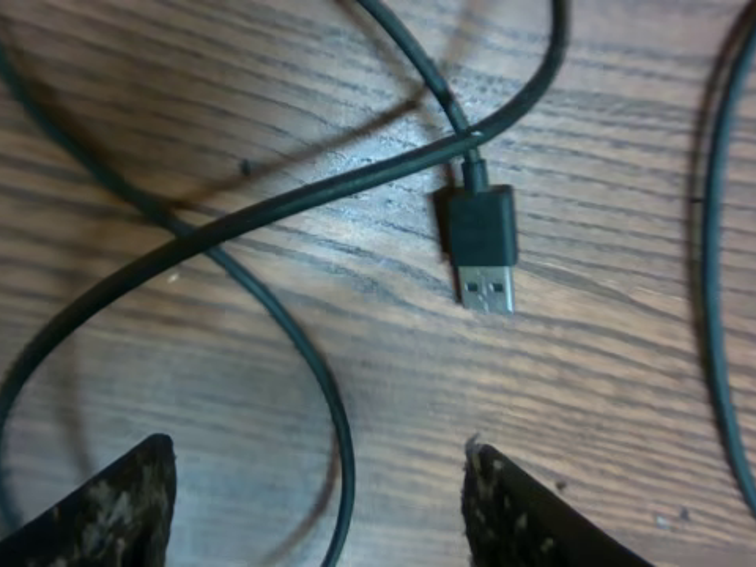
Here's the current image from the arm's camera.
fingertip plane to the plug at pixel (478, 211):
4.0 cm
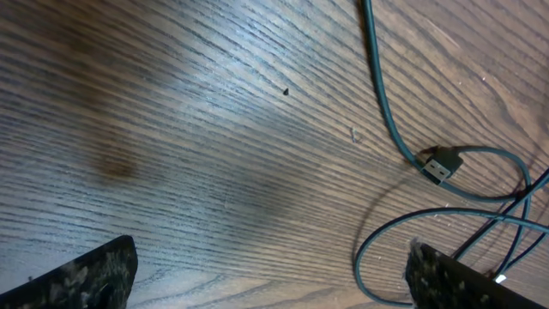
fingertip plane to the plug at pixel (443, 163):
7.1 cm
